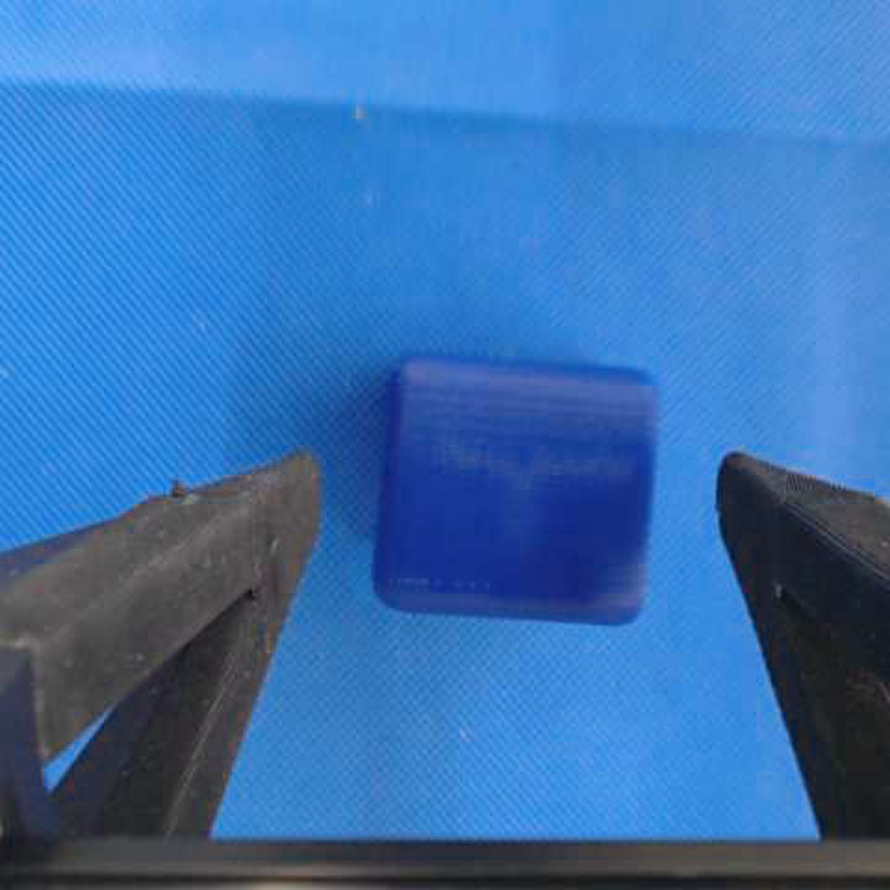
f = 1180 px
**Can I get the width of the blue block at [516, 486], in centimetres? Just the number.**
4.0

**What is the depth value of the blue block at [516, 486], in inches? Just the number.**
6.9

